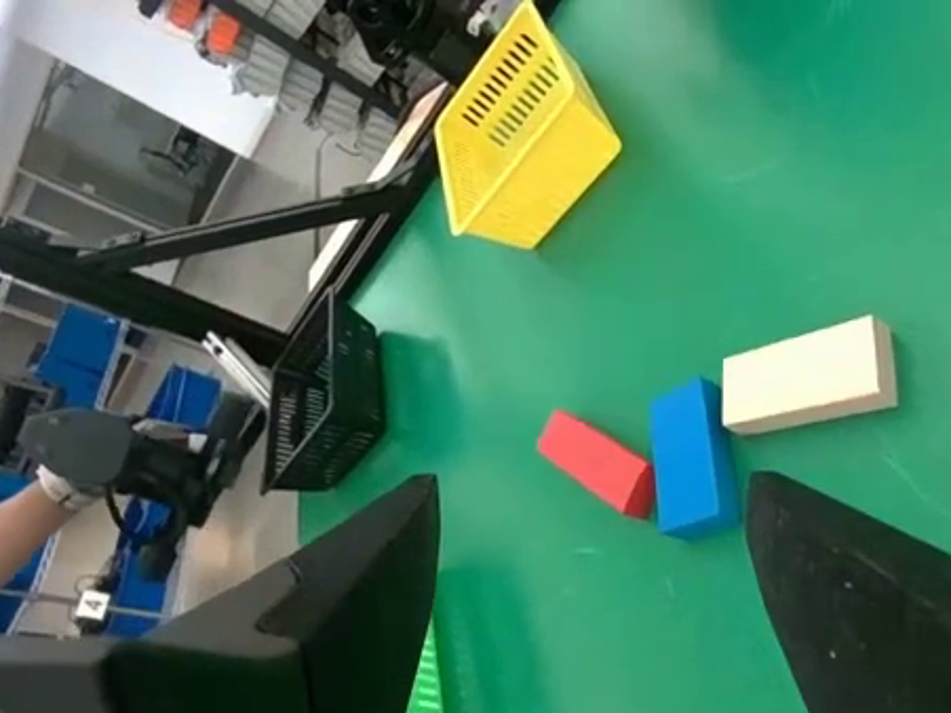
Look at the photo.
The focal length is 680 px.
**How far apart sideways are the gripper tips and the blue bar seen at (688, 458), and in what direction, in centimetres?**
right: 5.5

**what sideways move puts the gripper in line with the red bar seen at (599, 463), in centimetres?**
right: 2.4

**Lateral shift needed to align the end effector with the cream bar seen at (810, 376), in centimetres?**
right: 9.1

**Moving forward 20cm along where it's aimed, does the hand stay short of the cream bar seen at (810, 376)? (yes/no)**
No

**remaining TCP advance to the blue bar seen at (688, 458), in centimetres?**
14.9

